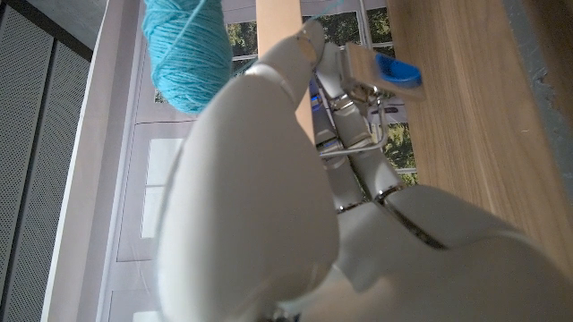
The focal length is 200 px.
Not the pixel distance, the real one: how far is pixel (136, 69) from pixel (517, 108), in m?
0.844

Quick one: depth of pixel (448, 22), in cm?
36.1

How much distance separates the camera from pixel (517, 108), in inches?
10.3

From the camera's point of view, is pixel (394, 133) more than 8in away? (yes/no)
yes

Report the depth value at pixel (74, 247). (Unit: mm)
487

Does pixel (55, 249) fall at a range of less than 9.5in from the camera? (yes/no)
no

